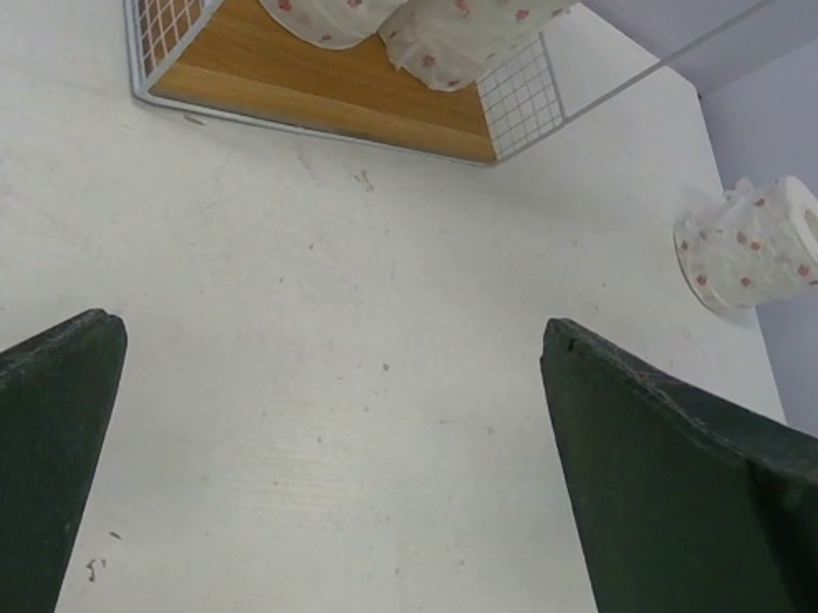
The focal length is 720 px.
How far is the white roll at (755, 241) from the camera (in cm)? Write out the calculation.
Real size: about 11.9 cm
Edges: (740, 183), (771, 298)
Apparent size = sqrt((771 - 740)^2 + (298 - 183)^2) = 119 px
Depth = focal length * real size / apparent size = 720 * 11.9 / 119 = 72.0 cm
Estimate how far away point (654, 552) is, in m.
0.093
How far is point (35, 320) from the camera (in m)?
0.320
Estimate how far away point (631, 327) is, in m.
0.640
